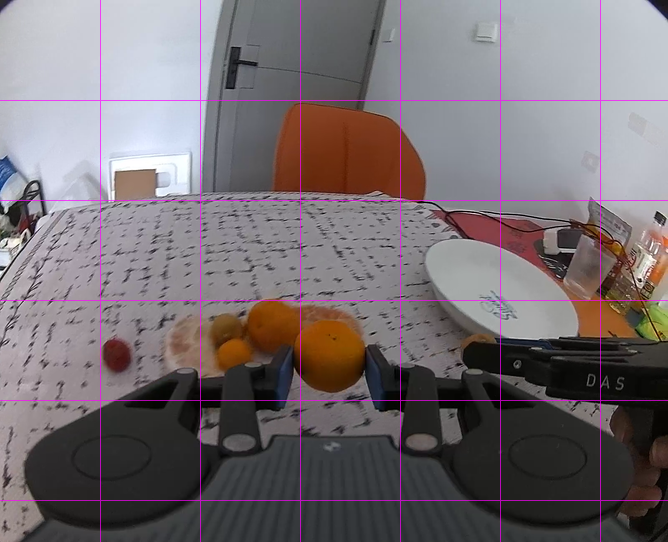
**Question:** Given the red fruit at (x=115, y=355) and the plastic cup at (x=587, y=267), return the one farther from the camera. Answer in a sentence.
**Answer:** Given the red fruit at (x=115, y=355) and the plastic cup at (x=587, y=267), the farther one from the lens is the plastic cup.

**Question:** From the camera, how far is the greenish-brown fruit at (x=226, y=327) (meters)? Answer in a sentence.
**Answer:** The z-distance from the camera to the greenish-brown fruit at (x=226, y=327) is 0.219 meters.

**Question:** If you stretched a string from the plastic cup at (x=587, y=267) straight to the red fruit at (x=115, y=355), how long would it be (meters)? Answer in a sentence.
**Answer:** The distance of the plastic cup at (x=587, y=267) from the red fruit at (x=115, y=355) is about 0.654 meters.

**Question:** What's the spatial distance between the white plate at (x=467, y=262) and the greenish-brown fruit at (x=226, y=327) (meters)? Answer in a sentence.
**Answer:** The actual distance between the white plate at (x=467, y=262) and the greenish-brown fruit at (x=226, y=327) is close to 0.308 meters.

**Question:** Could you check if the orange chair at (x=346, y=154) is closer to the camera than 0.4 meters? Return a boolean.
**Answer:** false

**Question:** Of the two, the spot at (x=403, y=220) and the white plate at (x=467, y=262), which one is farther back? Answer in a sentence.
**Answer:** Checking the spot at (x=403, y=220) against the white plate at (x=467, y=262), the farther from the camera turns out to be the spot at (x=403, y=220).

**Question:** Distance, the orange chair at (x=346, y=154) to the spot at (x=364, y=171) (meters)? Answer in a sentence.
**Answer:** The segment joining the orange chair at (x=346, y=154) and the spot at (x=364, y=171) has a length of 0.075 meters.

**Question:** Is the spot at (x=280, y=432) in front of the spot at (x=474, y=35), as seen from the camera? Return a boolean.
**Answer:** true

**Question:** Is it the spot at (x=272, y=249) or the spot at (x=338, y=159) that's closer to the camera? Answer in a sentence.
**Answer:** From the camera's viewpoint, the closer of the spot at (x=272, y=249) and the spot at (x=338, y=159) is the spot at (x=272, y=249).

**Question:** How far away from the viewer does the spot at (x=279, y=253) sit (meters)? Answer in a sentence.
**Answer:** Measured from the camera, the spot at (x=279, y=253) is 0.351 meters away.

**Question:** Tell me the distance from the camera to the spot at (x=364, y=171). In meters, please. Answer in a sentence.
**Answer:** The scene depth at the spot at (x=364, y=171) is 0.850 meters.

